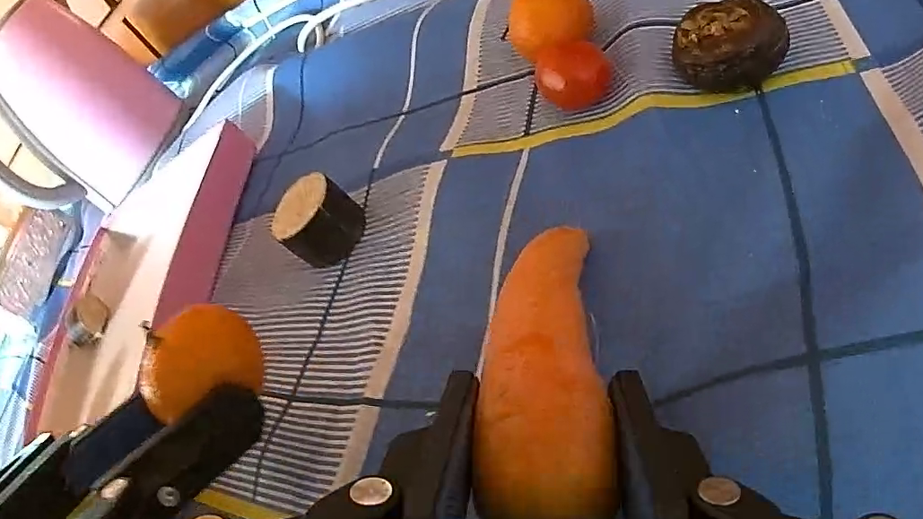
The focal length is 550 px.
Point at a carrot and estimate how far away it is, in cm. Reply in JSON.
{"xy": [546, 468], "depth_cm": 9.2}
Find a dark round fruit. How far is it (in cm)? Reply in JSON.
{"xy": [731, 43], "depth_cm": 17.1}
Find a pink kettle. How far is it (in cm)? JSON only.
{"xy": [83, 104], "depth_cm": 36.8}
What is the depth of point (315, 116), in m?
0.316
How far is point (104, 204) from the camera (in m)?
0.427
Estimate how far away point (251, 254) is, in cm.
25.9
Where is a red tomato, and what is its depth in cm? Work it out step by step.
Position in the image: (571, 72)
Opposite edges: (535, 75), (610, 75)
Size in the image = 610 - 535 = 75 px
Actual size ≈ 2.9 cm
Depth = focal length * actual size / size in the image = 550 * 2.9 / 75 = 21.3 cm
